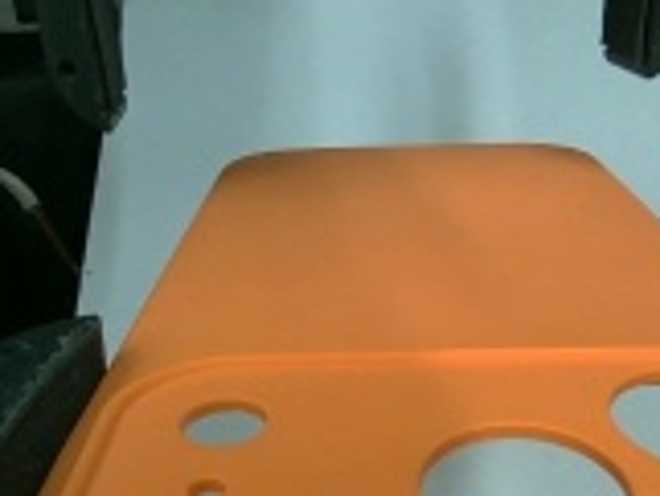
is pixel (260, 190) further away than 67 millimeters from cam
Yes.
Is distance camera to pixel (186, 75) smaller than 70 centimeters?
Yes.
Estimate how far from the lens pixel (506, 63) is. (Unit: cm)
It's roughly 27.7 centimeters from the lens.
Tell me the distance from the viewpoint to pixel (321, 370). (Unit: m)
It's roughly 0.088 meters from the lens.
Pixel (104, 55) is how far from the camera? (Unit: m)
Approximately 0.155 meters.
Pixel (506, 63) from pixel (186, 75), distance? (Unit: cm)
9.8 centimeters
